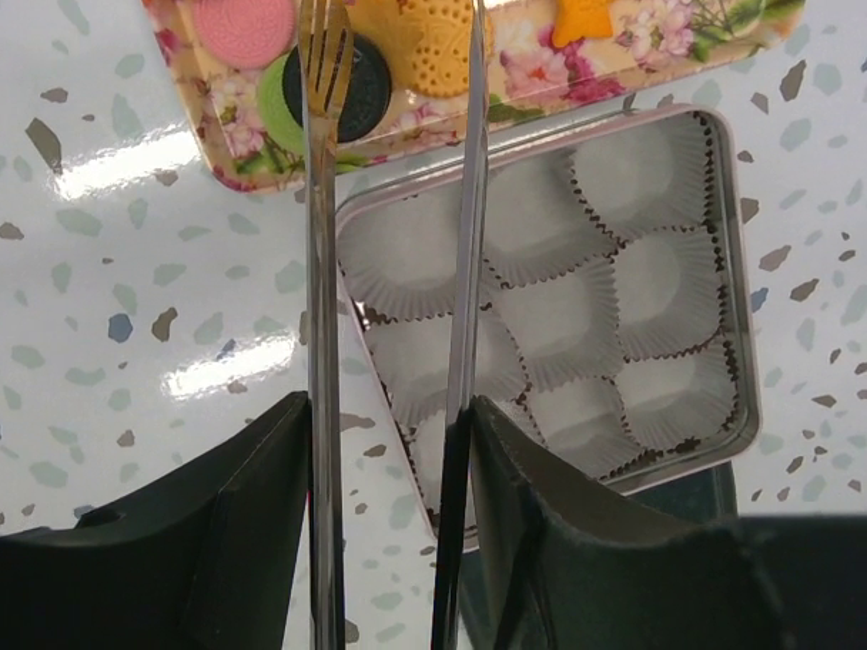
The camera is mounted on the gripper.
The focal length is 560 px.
the cookies near x=439, y=37 distance (gripper tips) = 17.9 centimetres
forward fingertip travel left to the tin near x=730, y=251 = 11.6 centimetres
the floral tray near x=668, y=30 left-right relation to gripper = Right
the floral tray near x=668, y=30 along-axis offset from the fingertips = 20.4 centimetres
